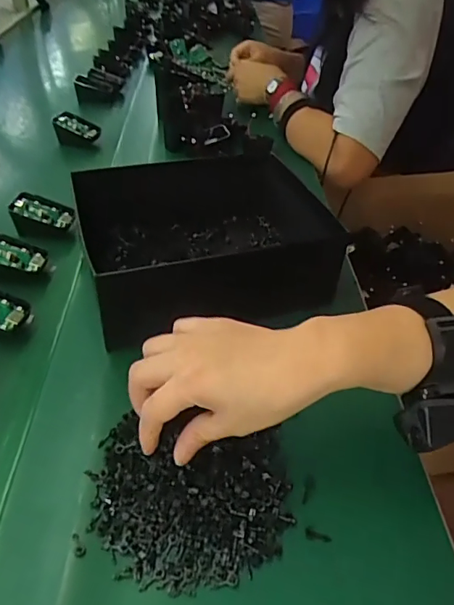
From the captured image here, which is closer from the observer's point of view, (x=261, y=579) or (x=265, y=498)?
(x=261, y=579)

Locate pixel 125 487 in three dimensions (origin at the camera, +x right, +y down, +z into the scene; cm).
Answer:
(-6.9, 12.6, 33.2)

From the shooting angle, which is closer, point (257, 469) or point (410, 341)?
point (410, 341)

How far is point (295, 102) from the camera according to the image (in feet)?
2.45

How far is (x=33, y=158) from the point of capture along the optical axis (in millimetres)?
1689

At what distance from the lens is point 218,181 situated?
1.836ft

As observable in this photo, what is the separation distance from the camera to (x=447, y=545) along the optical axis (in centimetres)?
31.5

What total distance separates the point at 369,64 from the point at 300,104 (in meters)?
0.12

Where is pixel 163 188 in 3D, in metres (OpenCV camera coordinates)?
(-0.071, -0.127, 0.541)

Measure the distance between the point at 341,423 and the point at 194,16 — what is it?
3.426 ft

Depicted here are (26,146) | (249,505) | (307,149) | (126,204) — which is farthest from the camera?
(26,146)

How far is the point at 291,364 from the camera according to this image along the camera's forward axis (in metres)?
0.29

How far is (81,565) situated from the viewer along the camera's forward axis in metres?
0.30

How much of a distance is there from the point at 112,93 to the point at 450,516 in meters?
0.93

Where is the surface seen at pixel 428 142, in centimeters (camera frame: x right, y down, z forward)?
(58.0, -45.9, 139.7)

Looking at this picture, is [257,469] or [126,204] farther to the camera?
[126,204]

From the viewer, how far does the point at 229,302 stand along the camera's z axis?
1.446 ft

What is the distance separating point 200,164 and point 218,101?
12.01 inches

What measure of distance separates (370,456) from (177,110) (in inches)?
23.28

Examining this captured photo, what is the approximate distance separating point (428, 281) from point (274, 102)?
16.25 inches

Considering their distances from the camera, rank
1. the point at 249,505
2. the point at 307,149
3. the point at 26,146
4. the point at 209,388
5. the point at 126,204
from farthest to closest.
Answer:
the point at 26,146
the point at 307,149
the point at 126,204
the point at 249,505
the point at 209,388

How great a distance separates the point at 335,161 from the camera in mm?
697

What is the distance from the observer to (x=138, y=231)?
538mm
